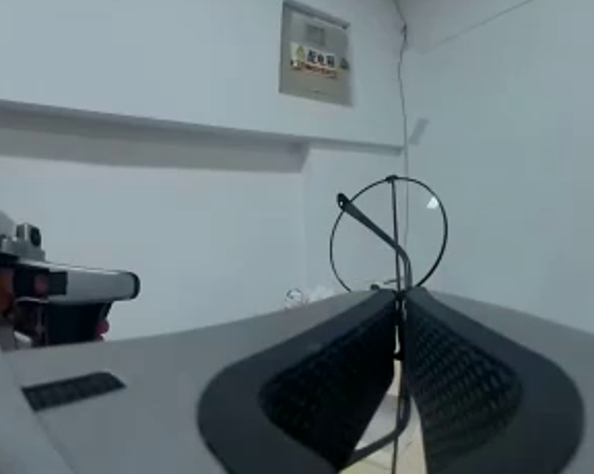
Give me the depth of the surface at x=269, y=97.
Approx. 1.36 m.
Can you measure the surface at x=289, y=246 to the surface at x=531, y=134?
Approx. 1.34 m.
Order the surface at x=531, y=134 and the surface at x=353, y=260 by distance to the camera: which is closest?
The surface at x=531, y=134.
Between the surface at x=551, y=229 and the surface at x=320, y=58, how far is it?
Approx. 1.52 m.
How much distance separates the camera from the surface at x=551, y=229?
Approx. 1.17 m.
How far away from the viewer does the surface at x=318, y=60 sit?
Approx. 1.52 m.
